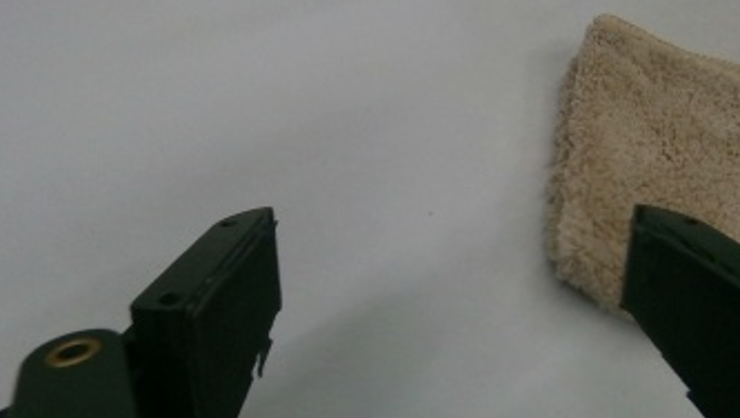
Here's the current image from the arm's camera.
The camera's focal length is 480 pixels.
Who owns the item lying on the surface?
The photo does not show this.
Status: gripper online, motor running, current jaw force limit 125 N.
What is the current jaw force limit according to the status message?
125 N.
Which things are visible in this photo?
A fluffy towel or cloth lies on a plain surface, with two gripper jaws in the foreground.
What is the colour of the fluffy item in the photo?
Beige or light brown.
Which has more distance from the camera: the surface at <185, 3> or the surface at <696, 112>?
The surface at <185, 3>.
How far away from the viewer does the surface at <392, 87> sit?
19.2 centimeters.
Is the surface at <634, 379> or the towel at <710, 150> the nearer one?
The surface at <634, 379>.
